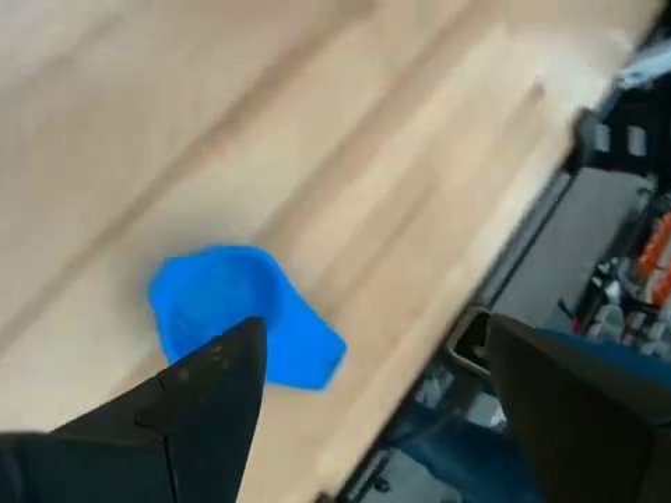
1. Is the point at (657, 222) in excess of 2 m from the lens?
A) Yes
B) No
A
2. What distance is the point at (252, 396) from the camera at?
A) 0.09 m
B) 0.05 m
A
3. please estimate depth for the point at (340, 206)
A) 1.49 m
B) 0.43 m
C) 0.80 m
D) 0.23 m
D
